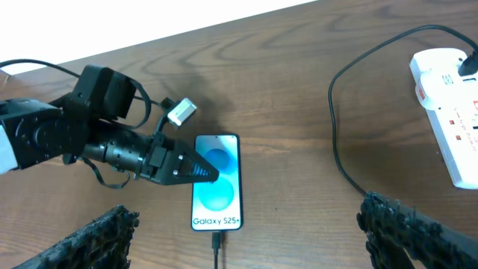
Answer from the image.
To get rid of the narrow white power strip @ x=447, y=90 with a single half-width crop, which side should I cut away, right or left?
Right.
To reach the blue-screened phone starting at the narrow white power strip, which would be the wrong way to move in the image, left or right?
Right.
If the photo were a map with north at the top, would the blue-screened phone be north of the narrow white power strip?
No.
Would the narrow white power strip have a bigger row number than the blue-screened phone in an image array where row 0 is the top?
No.
